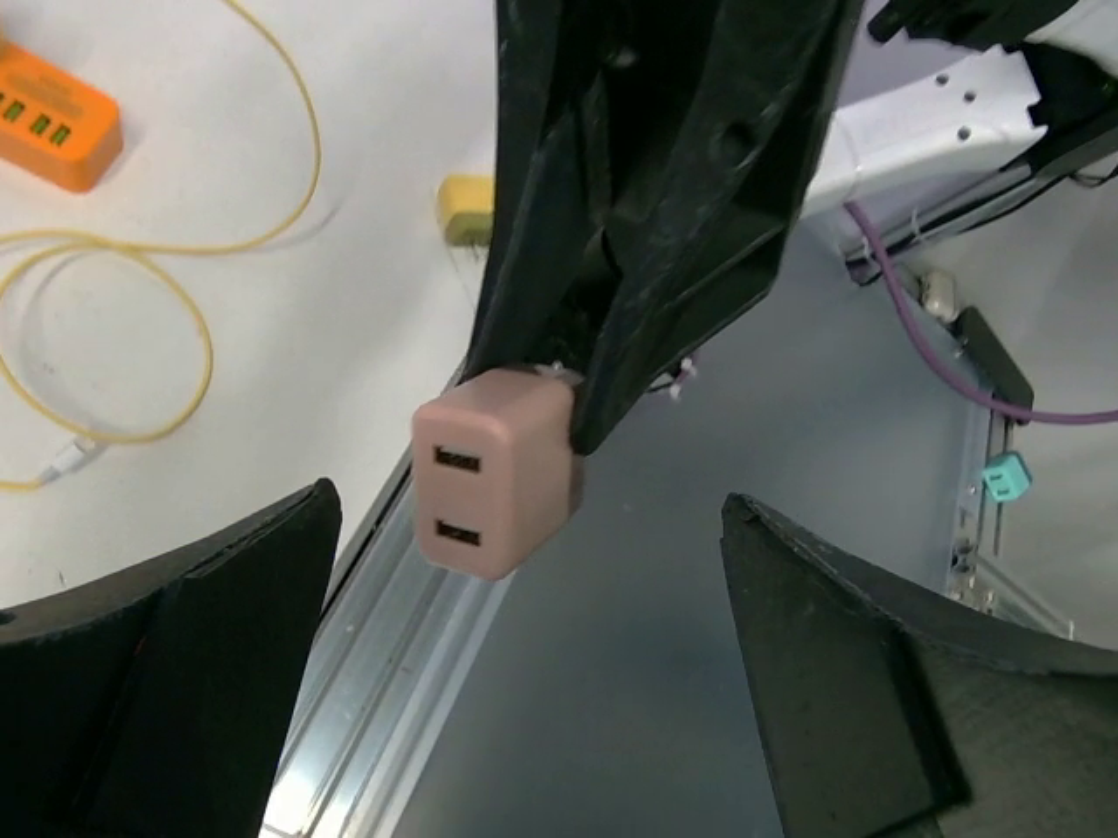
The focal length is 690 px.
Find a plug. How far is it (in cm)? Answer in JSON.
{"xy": [495, 463], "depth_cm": 14.5}
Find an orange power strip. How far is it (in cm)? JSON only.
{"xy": [60, 126], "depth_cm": 35.7}
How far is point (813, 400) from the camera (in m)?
0.638
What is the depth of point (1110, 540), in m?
1.055
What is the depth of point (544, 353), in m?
0.180
